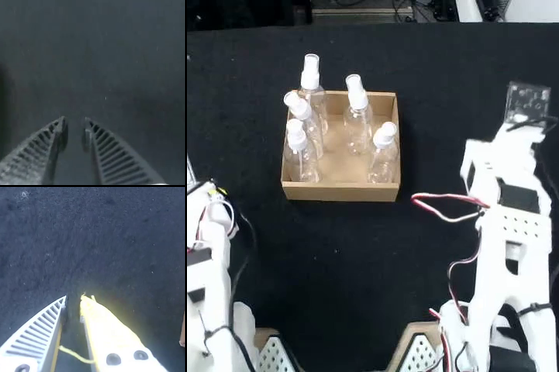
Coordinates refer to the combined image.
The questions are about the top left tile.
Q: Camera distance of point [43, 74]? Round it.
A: About 24 centimetres.
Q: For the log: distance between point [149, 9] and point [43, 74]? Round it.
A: About 15 centimetres.
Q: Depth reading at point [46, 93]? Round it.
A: About 23 centimetres.
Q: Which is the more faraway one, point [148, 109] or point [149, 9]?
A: Point [149, 9].
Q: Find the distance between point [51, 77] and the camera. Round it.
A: About 24 centimetres.
